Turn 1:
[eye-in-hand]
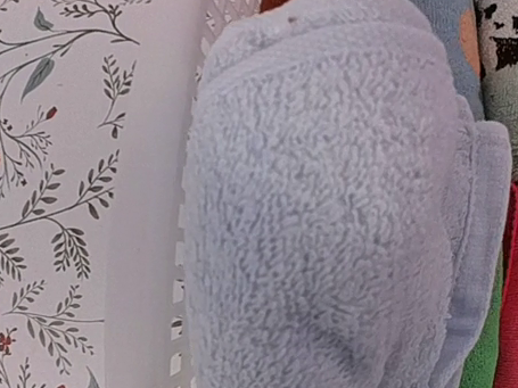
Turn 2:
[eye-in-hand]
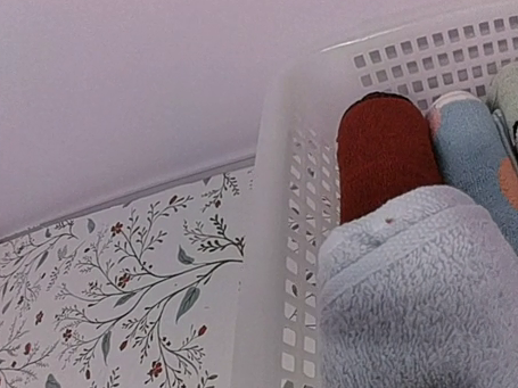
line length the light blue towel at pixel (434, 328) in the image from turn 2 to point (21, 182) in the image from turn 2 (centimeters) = 52.9
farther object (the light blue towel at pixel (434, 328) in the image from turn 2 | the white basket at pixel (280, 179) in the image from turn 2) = white basket
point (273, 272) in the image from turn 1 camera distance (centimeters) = 6.7
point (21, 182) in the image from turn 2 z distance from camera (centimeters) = 46.3
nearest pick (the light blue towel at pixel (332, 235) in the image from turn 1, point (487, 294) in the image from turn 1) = light blue towel at pixel (332, 235) in the image from turn 1
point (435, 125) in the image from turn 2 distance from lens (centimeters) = 21.0
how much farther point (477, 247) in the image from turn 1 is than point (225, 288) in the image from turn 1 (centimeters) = 3.7
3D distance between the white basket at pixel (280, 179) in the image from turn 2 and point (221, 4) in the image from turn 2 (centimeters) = 15.3
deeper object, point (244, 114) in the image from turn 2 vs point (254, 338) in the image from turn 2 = point (244, 114) in the image from turn 2
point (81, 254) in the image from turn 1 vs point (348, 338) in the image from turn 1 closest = point (348, 338) in the image from turn 1
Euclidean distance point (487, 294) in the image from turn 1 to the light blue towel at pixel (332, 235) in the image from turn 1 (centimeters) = 7.4
